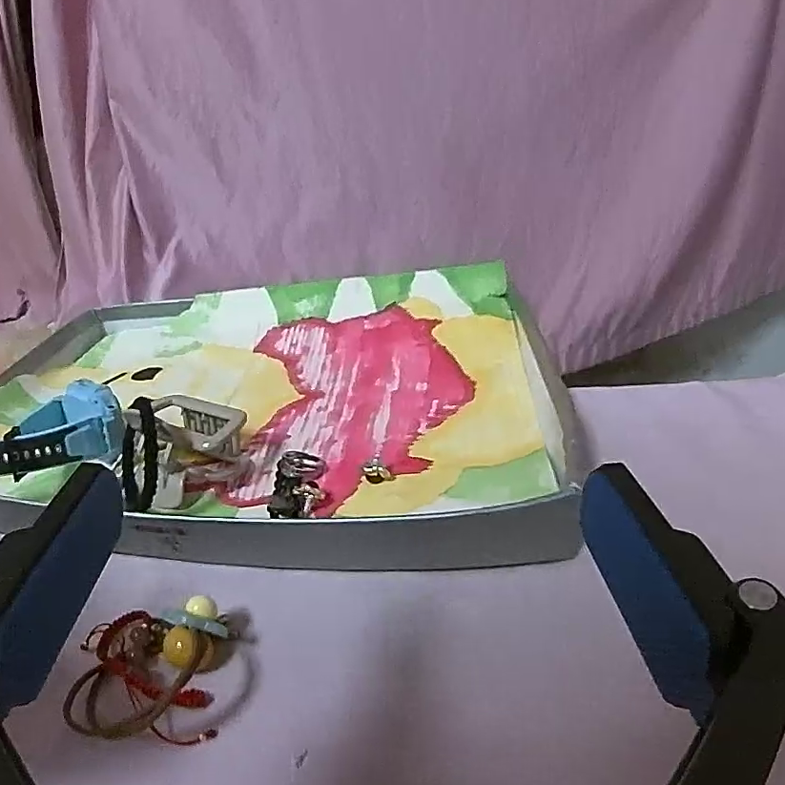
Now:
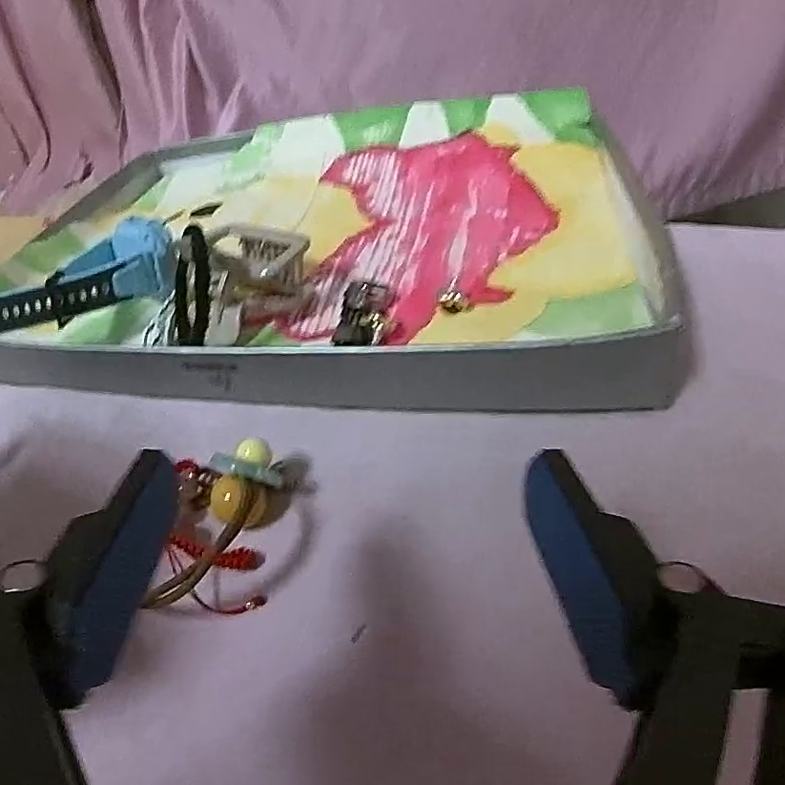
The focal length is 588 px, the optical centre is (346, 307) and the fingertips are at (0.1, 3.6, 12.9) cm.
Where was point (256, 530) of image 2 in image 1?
[205, 674]
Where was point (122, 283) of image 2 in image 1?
[73, 445]
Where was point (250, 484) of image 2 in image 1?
[200, 634]
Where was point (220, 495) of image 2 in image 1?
[172, 644]
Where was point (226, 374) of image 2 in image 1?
[173, 536]
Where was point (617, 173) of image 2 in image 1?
[529, 343]
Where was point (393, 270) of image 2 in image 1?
[322, 442]
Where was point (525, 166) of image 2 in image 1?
[444, 339]
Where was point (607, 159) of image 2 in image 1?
[521, 330]
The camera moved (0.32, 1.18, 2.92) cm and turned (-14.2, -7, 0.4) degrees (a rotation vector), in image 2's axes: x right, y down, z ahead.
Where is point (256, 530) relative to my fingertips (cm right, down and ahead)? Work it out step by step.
Same point in image 1: (205, 674)
Lens distortion: too large to triangulate
Depth ≈ 17.8 cm
Right of the camera ≈ -2.9 cm
Down from the camera ≈ 7.2 cm
From the fingertips = (right, down, depth) - fingertips = (-2.9, 7.2, 17.8) - (0.1, 3.6, 12.9) = (-3.0, 3.6, 4.9) cm
Between the fingers? no
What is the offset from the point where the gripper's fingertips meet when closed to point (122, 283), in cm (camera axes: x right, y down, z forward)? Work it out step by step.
Same point in image 1: (73, 445)
Lens distortion: too large to triangulate
Depth ≈ 26.6 cm
Right of the camera ≈ -10.7 cm
Down from the camera ≈ -1.1 cm
From the fingertips = (right, down, depth) - fingertips = (-10.7, -1.1, 26.6) - (0.1, 3.6, 12.9) = (-10.8, -4.7, 13.7) cm
Between the fingers? no
